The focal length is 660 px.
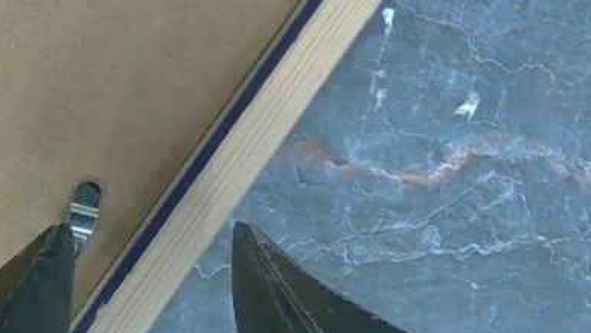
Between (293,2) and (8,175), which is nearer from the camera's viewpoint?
(8,175)

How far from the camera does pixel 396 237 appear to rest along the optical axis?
23.8cm

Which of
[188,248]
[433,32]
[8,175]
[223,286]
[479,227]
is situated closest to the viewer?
[8,175]

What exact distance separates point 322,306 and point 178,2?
0.322 feet

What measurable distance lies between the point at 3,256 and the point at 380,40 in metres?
0.13

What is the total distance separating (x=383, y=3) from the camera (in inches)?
8.33

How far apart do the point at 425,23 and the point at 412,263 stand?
8.3 cm

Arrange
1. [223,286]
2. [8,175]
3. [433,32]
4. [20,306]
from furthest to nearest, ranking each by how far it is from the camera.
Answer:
[433,32] > [223,286] > [8,175] > [20,306]

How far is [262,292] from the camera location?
4.08 inches

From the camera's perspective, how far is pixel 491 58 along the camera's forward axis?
241mm

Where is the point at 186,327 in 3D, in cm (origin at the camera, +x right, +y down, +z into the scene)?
(-3.4, 5.0, 20.0)

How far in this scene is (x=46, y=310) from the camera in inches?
4.02

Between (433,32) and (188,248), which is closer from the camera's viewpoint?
(188,248)

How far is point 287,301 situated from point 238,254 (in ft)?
0.13

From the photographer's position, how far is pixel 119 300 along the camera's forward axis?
0.17 m

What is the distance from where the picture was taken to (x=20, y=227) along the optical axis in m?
0.15

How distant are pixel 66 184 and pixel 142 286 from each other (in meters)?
0.03

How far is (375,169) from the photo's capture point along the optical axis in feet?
0.74

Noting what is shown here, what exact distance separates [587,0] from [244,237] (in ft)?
0.60

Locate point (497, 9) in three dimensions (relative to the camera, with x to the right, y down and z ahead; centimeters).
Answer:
(6.5, -5.2, 23.7)

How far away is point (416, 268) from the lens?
246 mm

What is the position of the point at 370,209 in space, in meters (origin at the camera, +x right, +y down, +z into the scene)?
(0.024, 0.014, 0.228)

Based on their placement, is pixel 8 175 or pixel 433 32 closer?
pixel 8 175
